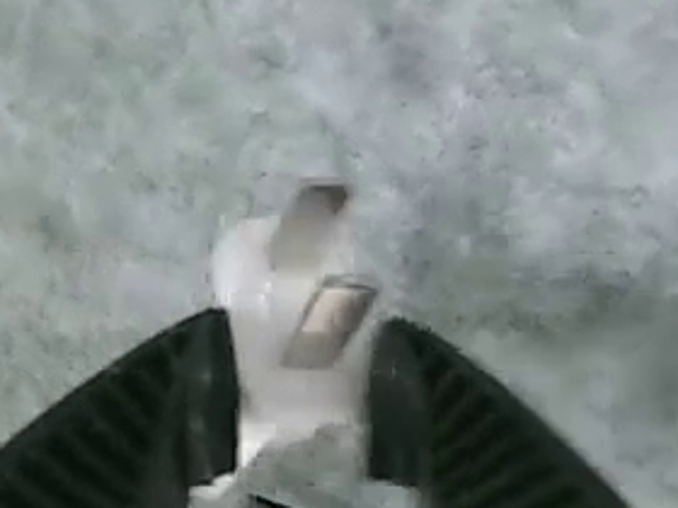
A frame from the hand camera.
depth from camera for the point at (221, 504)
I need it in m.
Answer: Looks like 0.202 m.
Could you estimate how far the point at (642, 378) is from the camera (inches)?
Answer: About 6.0 in.
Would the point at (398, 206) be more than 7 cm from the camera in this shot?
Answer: yes
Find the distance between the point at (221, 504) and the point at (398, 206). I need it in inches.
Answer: About 3.1 in.
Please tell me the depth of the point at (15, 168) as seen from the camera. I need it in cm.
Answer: Looks like 17.0 cm.
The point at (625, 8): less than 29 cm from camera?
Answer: yes
